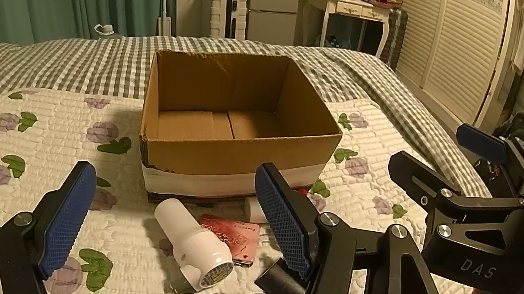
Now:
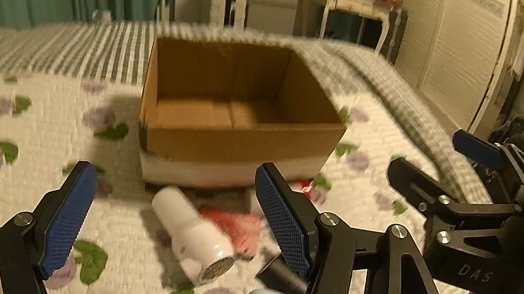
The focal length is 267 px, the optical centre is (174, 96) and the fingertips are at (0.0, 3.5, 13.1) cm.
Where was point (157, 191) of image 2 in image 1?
[159, 202]
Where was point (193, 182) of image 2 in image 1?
[194, 193]
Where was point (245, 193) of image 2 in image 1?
[245, 202]
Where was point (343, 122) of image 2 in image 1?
[341, 128]
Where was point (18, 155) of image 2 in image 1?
[25, 170]
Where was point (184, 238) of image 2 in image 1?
[185, 246]
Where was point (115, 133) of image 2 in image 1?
[118, 147]
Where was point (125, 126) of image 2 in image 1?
[128, 140]
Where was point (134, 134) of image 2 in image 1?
[137, 148]
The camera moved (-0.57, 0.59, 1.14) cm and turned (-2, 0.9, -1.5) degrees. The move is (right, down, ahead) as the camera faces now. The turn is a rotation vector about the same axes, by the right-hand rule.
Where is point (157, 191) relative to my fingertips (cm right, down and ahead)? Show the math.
Match in image 1: (159, 202)
Lens distortion: small
Without the rotation = (159, 202) rotated by (2, -0.9, 1.5) degrees = (152, 191)
Disparity in x = 152 - 157 = -5 px, too small to triangulate
Depth: about 28.8 cm
Right of the camera: about -1.9 cm
Down from the camera: about 10.8 cm
From the fingertips = (right, down, depth) - fingertips = (-1.9, 10.8, 28.8) - (0.0, 3.5, 13.1) = (-1.9, 7.3, 15.7) cm
Between the fingers? no
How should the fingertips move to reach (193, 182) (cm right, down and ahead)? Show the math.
Match in image 1: (194, 193)
Lens distortion: small
Without the rotation = (194, 193) rotated by (2, -0.9, 1.5) degrees = (187, 183)
Disparity in x = 187 - 193 = -6 px, too small to triangulate
Depth: about 26.6 cm
Right of the camera: about 2.0 cm
Down from the camera: about 8.9 cm
From the fingertips = (right, down, depth) - fingertips = (2.0, 8.9, 26.6) - (0.0, 3.5, 13.1) = (2.0, 5.4, 13.5) cm
Between the fingers? no
